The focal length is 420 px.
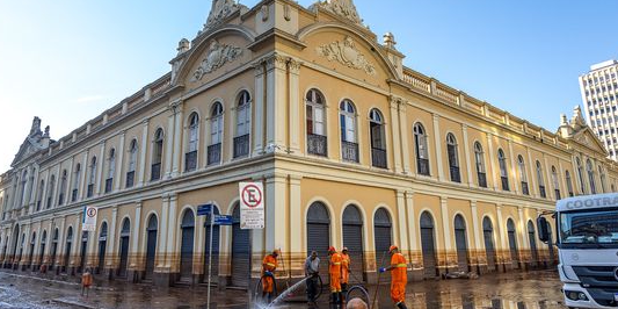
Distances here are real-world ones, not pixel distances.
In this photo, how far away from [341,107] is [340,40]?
2866mm

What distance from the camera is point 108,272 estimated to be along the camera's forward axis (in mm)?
21001

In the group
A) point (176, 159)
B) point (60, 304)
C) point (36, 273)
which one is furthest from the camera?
point (36, 273)

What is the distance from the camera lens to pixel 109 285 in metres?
17.9

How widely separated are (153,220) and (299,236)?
8647mm

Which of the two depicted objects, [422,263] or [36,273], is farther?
[36,273]

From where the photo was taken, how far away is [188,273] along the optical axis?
16409 mm

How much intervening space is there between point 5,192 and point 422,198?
40.7 metres

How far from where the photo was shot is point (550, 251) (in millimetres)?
26252

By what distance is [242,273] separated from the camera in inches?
563

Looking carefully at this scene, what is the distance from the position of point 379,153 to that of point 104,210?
15320mm

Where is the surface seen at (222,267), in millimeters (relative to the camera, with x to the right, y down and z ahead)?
(-3096, 4027, 14826)

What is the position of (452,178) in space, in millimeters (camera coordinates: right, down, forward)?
(7137, 1167, 20408)

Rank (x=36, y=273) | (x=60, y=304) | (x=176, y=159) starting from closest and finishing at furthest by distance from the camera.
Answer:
(x=60, y=304), (x=176, y=159), (x=36, y=273)

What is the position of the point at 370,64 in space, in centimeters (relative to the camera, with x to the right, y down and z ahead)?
(265, -387, 1788)

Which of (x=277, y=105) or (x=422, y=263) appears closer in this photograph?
(x=277, y=105)

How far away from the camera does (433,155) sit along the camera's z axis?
19.6m

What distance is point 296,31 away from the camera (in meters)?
15.2

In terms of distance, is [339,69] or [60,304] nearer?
[60,304]

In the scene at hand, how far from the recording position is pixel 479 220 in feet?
69.5

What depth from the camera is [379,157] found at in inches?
671

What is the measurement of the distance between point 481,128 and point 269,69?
14.2 metres

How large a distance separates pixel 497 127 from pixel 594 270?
19195 mm
